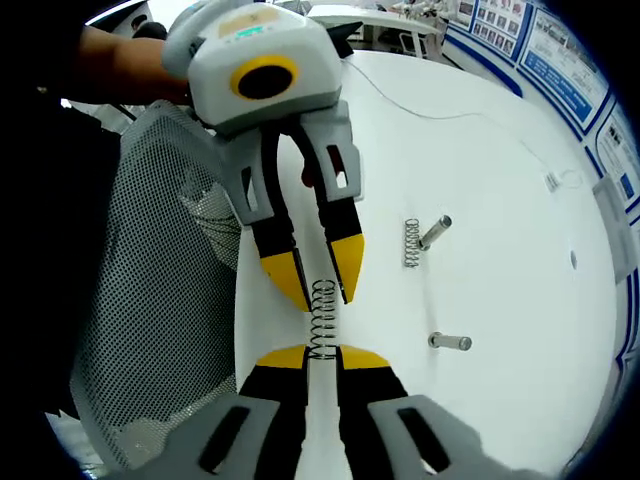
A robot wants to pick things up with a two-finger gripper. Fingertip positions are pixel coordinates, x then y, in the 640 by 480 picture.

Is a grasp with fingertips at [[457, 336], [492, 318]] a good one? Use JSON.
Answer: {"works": false, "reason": "finger_hits_object"}

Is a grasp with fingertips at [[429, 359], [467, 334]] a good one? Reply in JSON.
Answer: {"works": true}

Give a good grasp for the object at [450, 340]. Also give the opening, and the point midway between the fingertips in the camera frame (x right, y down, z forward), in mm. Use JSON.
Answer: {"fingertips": [[420, 350], [472, 337]], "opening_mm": 57, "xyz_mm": [111, 86, 150]}

